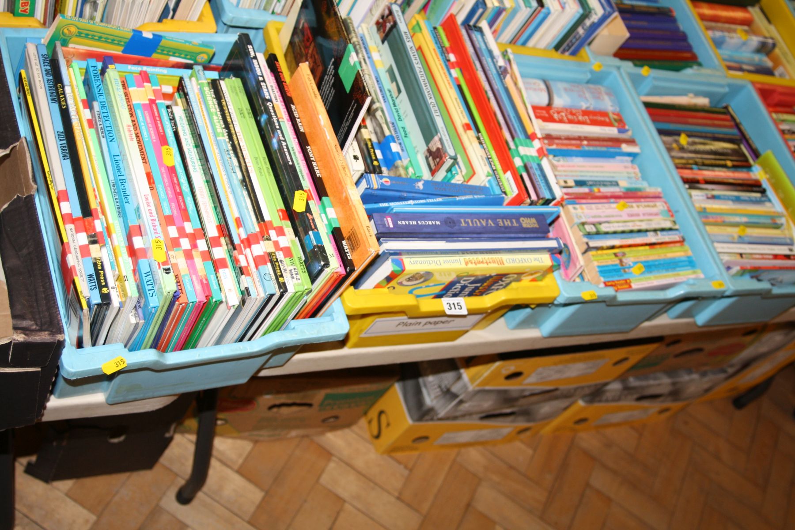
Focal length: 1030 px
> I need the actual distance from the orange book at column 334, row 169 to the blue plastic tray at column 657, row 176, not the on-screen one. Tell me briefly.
About 0.59 m, straight-line.
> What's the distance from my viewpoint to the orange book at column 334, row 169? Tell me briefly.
About 1.20 m.
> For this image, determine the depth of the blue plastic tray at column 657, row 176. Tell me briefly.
Estimated at 1.56 m.
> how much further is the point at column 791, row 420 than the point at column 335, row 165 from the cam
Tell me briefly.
Around 1.04 m, I think.
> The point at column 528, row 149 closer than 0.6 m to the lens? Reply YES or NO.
NO.
